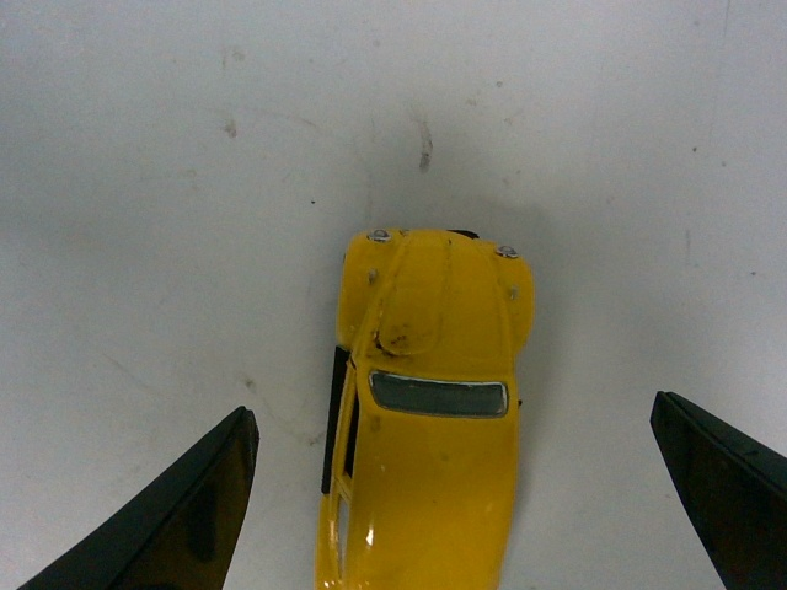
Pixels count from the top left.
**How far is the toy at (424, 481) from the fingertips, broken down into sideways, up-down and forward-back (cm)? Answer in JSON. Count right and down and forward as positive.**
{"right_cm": 0, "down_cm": 1, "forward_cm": -1}

